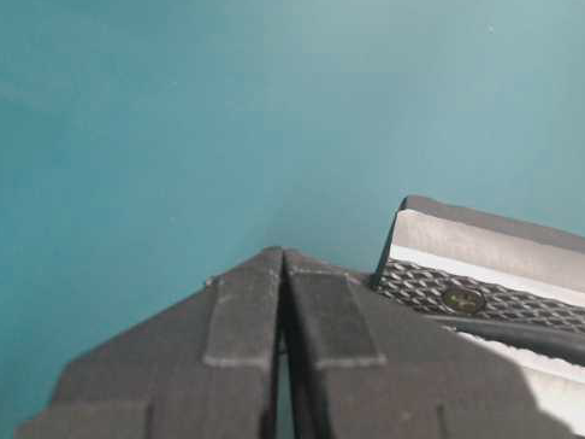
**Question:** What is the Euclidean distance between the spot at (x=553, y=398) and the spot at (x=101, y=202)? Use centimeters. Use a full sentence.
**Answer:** The estimated distance from the spot at (x=101, y=202) to the spot at (x=553, y=398) is 18.3 cm.

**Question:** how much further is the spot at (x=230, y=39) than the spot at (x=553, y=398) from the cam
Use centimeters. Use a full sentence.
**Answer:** The difference in camera distance, the spot at (x=230, y=39) minus the spot at (x=553, y=398), is 21.3 cm.

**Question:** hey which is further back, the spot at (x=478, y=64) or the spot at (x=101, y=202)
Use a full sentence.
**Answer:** Comparing the spot at (x=101, y=202) and the spot at (x=478, y=64), the more distant object is the spot at (x=478, y=64).

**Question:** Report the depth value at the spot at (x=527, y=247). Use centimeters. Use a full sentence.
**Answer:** The estimated depth of the spot at (x=527, y=247) from the camera is 16.6 cm.

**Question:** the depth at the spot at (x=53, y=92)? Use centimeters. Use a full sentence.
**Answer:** The camera is separated from the spot at (x=53, y=92) by 27.5 cm.

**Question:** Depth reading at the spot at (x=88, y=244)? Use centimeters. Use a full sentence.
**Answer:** Looking through the camera, the spot at (x=88, y=244) is about 23.7 cm away.

